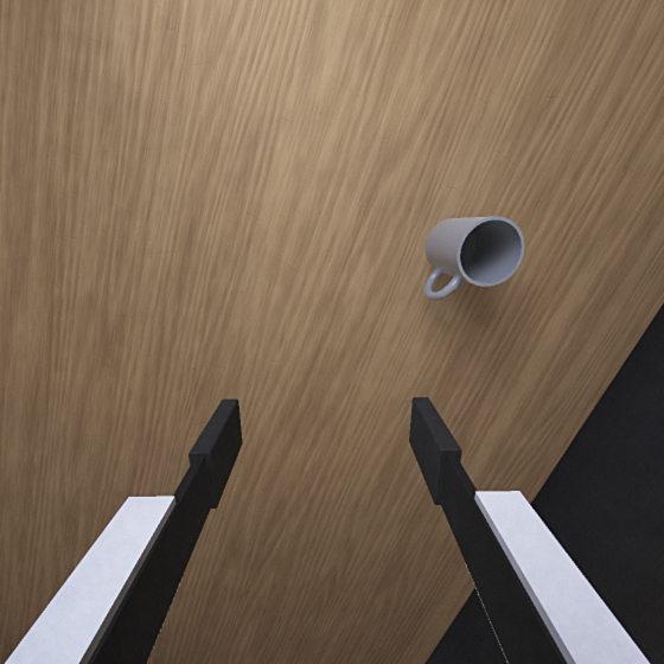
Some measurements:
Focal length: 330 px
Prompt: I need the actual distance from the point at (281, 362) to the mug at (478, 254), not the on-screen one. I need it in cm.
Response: 28.9

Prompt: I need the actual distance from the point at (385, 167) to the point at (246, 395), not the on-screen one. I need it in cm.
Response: 34.7

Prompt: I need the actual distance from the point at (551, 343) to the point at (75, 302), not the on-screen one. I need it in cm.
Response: 63.9

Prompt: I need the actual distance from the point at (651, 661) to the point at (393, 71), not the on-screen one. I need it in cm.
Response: 89.2

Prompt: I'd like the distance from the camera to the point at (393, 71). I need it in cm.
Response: 35.3

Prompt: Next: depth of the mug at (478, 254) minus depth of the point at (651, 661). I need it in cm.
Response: -8.9

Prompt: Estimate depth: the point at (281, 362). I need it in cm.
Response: 45.2

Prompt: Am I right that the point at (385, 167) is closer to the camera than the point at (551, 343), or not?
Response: yep

